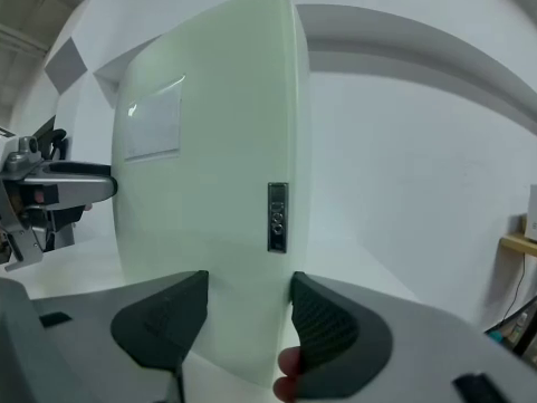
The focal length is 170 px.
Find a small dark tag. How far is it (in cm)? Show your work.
Position in the image: (278, 217)
Endpoints: (277, 182), (277, 251)
Size in pixels = 251 - 182 = 69 px
Real size ≈ 3.5 cm
Depth = focal length × real size / size in pixels = 170 × 3.5 / 69 = 8.6 cm
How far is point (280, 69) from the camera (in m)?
0.075
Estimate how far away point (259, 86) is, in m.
0.081
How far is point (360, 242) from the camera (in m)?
0.484
